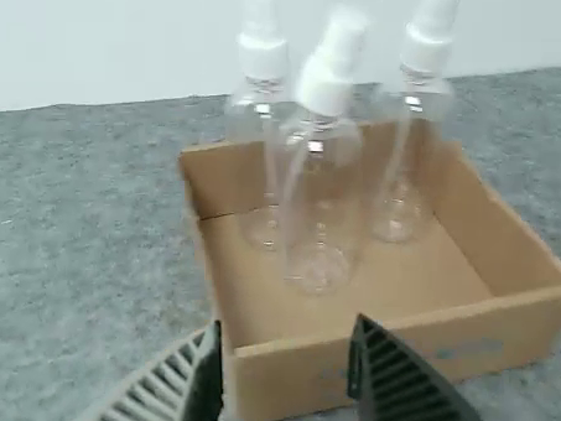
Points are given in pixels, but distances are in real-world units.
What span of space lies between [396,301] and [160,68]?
0.337 meters

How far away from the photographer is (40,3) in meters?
0.495

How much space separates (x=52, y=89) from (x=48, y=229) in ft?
0.676

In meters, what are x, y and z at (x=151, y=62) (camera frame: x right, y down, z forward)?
(-0.124, -0.142, 0.549)

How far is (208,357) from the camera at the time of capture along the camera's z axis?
4.49 inches

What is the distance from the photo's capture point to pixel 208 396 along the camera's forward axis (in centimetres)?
11.3

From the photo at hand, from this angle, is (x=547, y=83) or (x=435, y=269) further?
(x=547, y=83)

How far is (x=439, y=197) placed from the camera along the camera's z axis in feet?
1.344

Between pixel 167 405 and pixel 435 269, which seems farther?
pixel 435 269

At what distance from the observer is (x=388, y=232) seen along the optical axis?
15.68 inches

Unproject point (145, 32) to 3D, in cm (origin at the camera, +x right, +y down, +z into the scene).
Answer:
(-12.4, -16.3, 52.9)

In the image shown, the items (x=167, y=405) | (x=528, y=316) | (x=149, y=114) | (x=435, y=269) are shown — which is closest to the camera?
(x=167, y=405)

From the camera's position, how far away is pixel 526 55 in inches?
23.31

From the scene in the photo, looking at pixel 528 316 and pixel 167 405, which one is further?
pixel 528 316

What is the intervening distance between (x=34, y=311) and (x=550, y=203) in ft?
1.221

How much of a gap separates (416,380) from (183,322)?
0.792ft

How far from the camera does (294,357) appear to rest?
257mm

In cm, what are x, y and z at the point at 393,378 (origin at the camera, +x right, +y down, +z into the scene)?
(2.3, 3.4, 11.1)

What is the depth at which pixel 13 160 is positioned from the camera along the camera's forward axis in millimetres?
474

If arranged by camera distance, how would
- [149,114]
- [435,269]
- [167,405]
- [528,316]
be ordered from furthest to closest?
[149,114] > [435,269] > [528,316] > [167,405]

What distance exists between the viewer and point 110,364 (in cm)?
31.1

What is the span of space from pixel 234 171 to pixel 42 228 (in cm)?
14.4

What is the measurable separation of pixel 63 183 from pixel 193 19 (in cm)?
19.7
